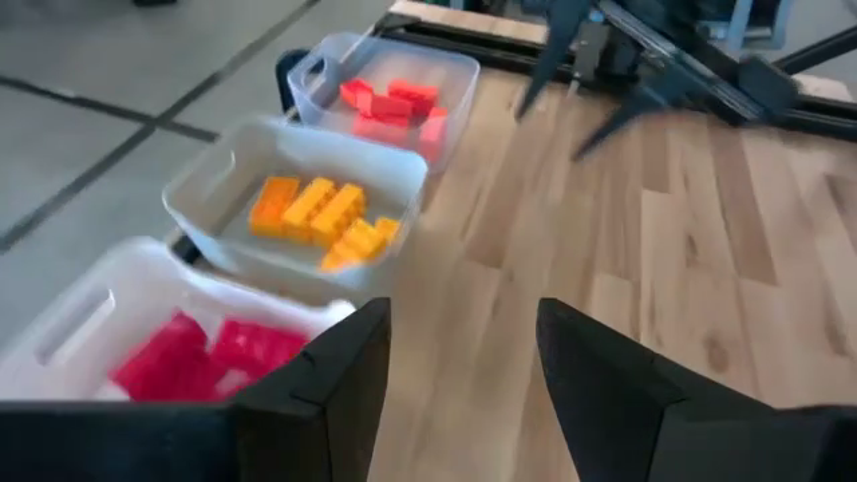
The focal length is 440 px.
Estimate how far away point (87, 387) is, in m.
0.312
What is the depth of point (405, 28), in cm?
70.8
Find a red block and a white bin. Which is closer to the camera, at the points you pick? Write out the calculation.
Red block: at (421, 94), depth ≈ 53.8 cm
White bin: at (272, 147), depth ≈ 44.5 cm
Depths: 44.5 < 53.8
Closer: white bin
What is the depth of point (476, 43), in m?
0.692
